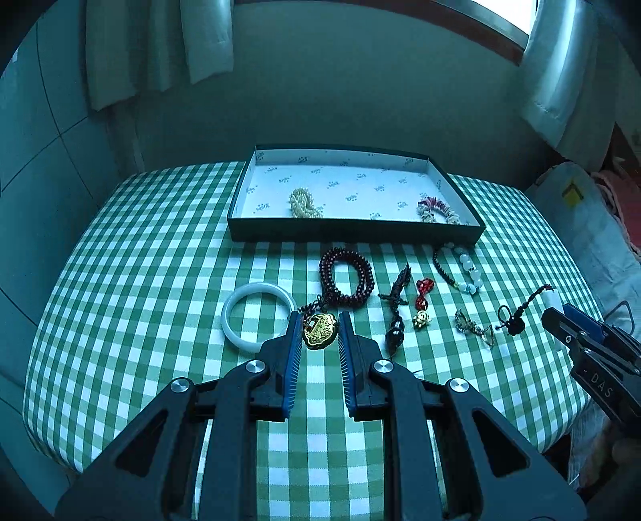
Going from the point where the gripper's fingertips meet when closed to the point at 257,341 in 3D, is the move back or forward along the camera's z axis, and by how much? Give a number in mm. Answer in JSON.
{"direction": "forward", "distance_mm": 67}

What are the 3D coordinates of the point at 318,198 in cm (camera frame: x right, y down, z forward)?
(-0.3, -8.5, 33.7)

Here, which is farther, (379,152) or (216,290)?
(379,152)

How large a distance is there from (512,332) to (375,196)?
264 mm

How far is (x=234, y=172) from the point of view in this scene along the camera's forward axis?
0.379 m

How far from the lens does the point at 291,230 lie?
26.4 cm

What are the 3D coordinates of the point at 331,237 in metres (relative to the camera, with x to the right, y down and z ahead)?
(0.012, -0.026, 0.277)

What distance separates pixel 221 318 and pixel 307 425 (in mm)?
114

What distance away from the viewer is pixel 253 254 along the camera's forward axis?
262mm

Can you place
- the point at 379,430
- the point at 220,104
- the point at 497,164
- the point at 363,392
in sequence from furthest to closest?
1. the point at 497,164
2. the point at 220,104
3. the point at 379,430
4. the point at 363,392

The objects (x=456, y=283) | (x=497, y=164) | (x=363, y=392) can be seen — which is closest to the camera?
(x=363, y=392)

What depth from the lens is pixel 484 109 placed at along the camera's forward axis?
1.678 ft

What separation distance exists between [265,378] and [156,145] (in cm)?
78.7

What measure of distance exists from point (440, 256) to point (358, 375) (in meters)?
0.252

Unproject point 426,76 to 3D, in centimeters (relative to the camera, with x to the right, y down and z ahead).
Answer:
(27.6, -48.0, 46.5)

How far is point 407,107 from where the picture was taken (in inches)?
21.38

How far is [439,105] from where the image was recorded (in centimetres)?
52.7

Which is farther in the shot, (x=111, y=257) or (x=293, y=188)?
(x=293, y=188)

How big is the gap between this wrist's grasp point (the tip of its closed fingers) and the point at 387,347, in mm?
102

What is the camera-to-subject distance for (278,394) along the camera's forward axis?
0.068 metres

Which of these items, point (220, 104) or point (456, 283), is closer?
point (456, 283)

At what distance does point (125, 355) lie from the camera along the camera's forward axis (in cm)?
16.6

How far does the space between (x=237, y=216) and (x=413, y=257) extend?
21.5cm

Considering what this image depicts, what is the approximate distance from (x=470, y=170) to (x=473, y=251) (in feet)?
1.865

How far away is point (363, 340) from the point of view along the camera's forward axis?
9.6 centimetres

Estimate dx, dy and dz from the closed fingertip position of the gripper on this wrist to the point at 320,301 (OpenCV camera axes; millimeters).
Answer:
(0, 3, 92)

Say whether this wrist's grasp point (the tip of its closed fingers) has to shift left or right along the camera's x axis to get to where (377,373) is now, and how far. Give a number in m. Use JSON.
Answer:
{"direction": "right", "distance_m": 0.019}
